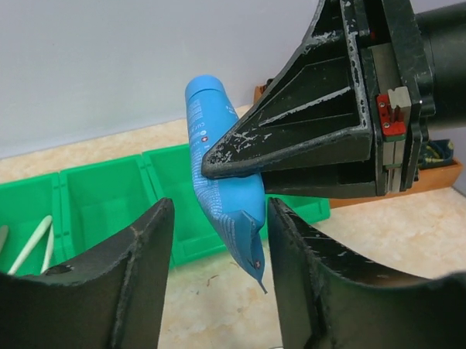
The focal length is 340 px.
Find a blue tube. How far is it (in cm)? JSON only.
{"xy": [233, 196], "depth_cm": 15.3}
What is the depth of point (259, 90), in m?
0.759
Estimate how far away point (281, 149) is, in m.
0.151
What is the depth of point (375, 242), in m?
0.499
